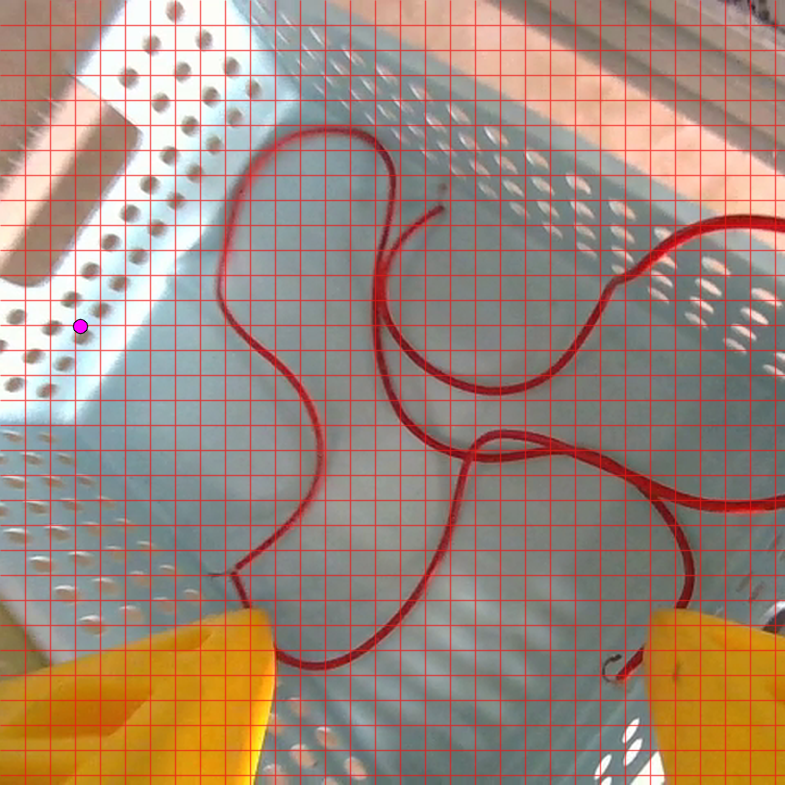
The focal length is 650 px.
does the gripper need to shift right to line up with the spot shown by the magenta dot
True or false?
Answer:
false
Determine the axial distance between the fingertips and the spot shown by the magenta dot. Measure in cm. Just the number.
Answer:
19.8
